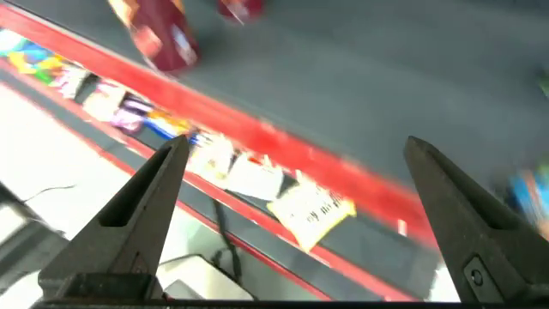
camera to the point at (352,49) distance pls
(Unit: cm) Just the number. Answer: 32.3
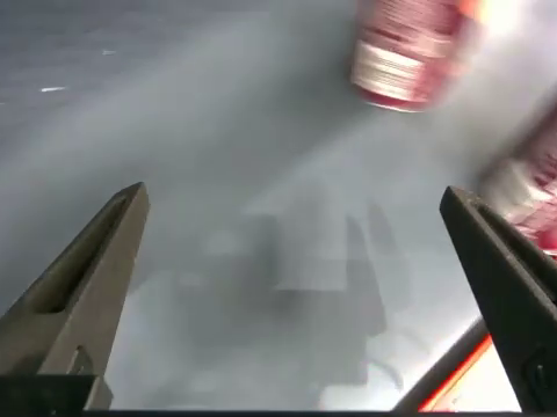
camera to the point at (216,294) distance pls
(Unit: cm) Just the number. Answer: 21.5
